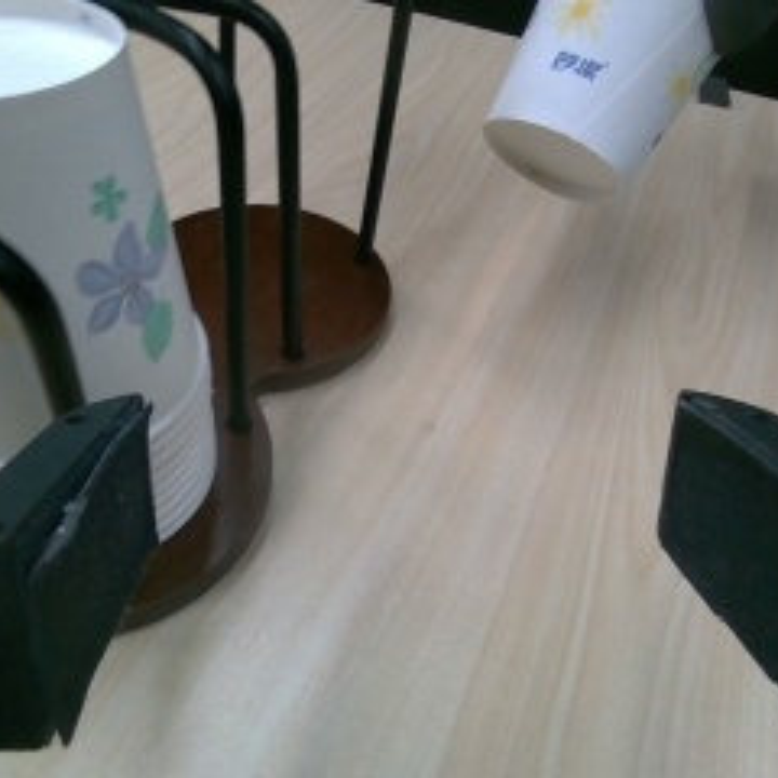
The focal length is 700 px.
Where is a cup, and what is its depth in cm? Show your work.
Position in the image: (614, 56)
Opposite edges: (518, 43), (669, 118)
Size in pixels = √((669 − 518)² + (118 − 43)²) = 169 px
Real size ≈ 5.5 cm
Distance = focal length × real size / size in pixels = 700 × 5.5 / 169 = 22.8 cm
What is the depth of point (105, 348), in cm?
14.4
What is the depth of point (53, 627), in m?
0.069
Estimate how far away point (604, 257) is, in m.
0.328
